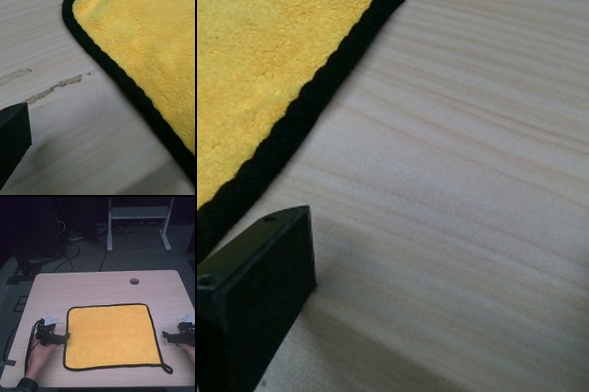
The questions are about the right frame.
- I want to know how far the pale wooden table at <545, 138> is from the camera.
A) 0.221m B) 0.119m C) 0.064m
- B
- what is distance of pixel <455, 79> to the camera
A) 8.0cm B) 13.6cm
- B
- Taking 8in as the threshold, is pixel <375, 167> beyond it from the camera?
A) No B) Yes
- A
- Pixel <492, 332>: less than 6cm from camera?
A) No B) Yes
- A
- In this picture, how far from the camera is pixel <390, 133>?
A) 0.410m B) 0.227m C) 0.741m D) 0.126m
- D
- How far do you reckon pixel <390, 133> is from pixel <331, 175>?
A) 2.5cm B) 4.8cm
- A
